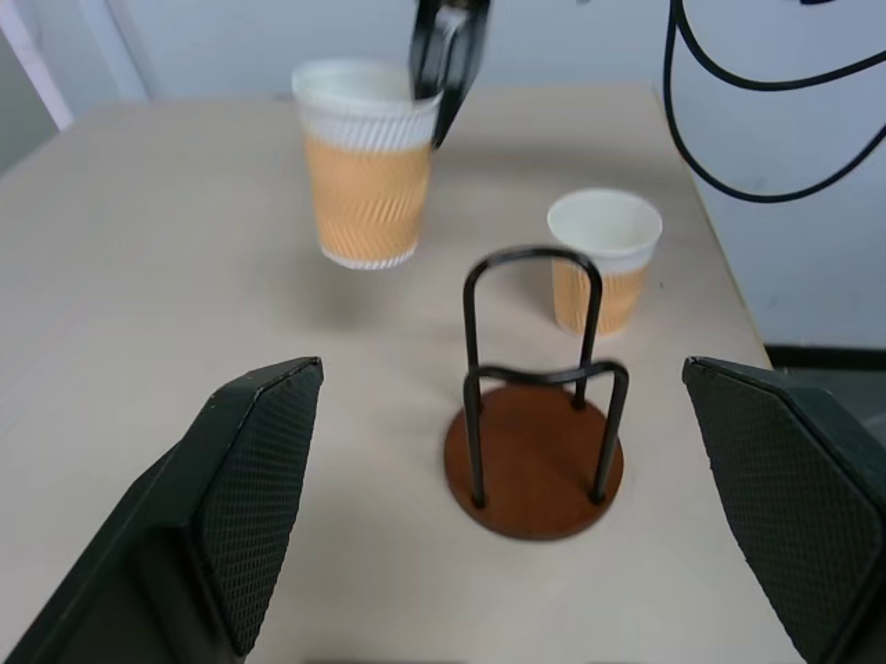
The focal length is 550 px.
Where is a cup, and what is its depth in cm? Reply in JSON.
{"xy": [367, 130], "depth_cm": 24.5}
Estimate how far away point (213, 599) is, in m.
0.06
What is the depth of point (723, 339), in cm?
38.3
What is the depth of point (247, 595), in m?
0.07
